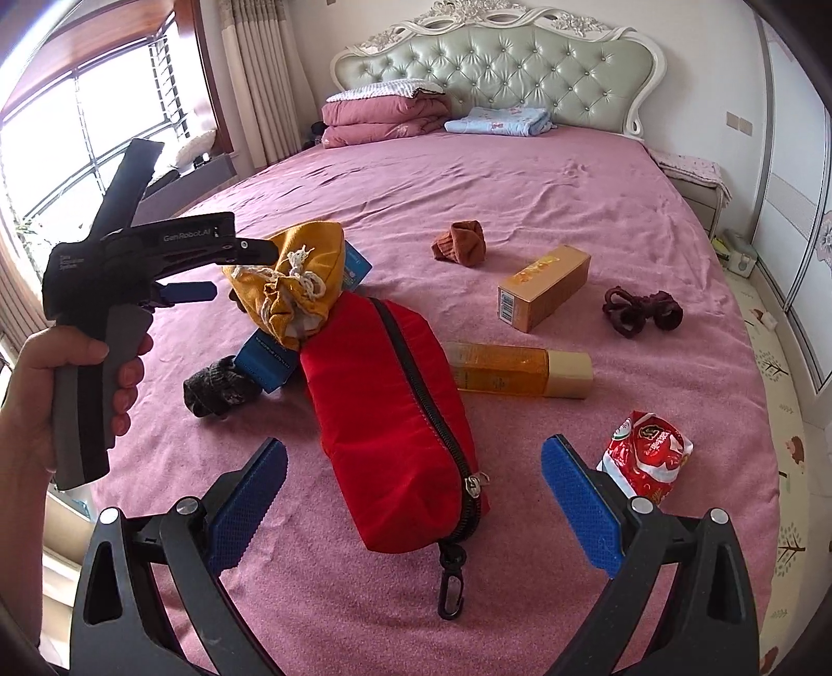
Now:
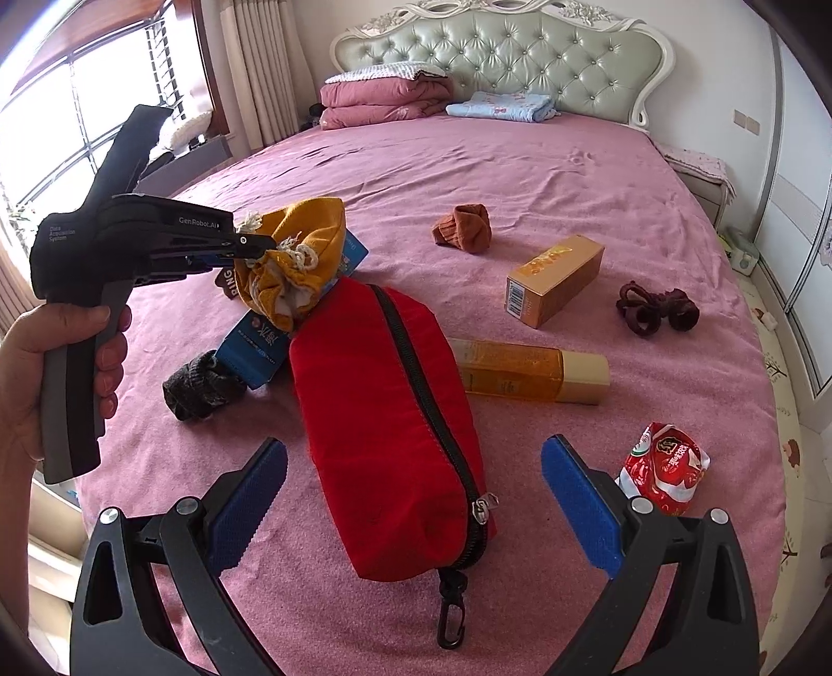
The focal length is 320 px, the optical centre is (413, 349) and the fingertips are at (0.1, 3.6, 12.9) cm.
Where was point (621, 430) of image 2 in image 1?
[605, 421]
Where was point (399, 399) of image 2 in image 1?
[398, 394]
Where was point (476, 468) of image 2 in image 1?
[468, 452]
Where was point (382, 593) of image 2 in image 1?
[388, 567]
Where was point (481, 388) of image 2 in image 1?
[476, 386]
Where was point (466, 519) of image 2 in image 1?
[460, 495]
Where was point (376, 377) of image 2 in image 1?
[379, 376]
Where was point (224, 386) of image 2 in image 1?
[242, 385]
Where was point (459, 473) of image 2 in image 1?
[453, 456]
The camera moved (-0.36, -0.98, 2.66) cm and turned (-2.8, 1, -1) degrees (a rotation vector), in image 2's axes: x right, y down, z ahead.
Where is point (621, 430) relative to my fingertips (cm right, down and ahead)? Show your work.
Same point in image 1: (605, 421)
Lens distortion: too large to triangulate
Estimated depth ≈ 17.8 cm
Right of the camera ≈ 14.0 cm
Down from the camera ≈ 5.5 cm
From the fingertips = (right, down, depth) − fingertips = (14.0, 5.5, 17.8) − (0.1, 3.6, 12.9) = (13.9, 1.9, 4.9) cm
Between the fingers? no
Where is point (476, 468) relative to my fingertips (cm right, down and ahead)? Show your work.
Same point in image 1: (468, 452)
Lens distortion: too large to triangulate
Estimated depth ≈ 15.5 cm
Right of the camera ≈ 3.2 cm
Down from the camera ≈ 6.1 cm
From the fingertips = (right, down, depth) − fingertips = (3.2, 6.1, 15.5) − (0.1, 3.6, 12.9) = (3.1, 2.5, 2.6) cm
Between the fingers? no
